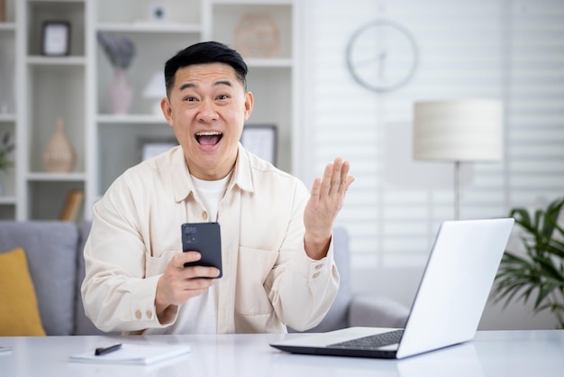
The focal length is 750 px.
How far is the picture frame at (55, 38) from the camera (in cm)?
391.2
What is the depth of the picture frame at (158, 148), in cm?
402.3
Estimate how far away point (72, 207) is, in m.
3.88
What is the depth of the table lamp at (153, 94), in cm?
389.8
